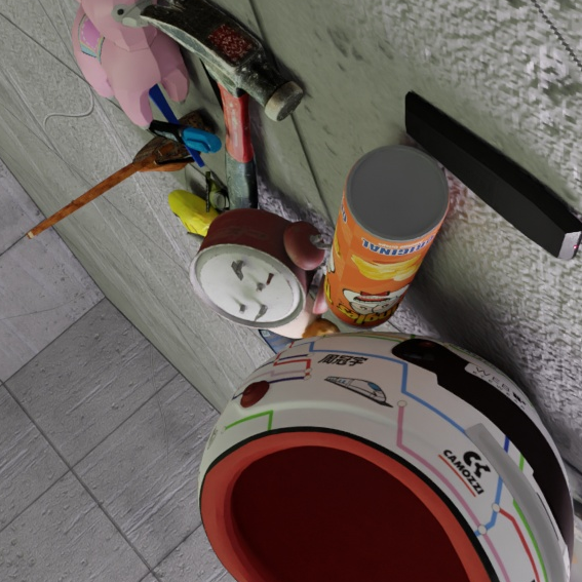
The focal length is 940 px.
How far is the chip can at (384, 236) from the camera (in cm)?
65.2
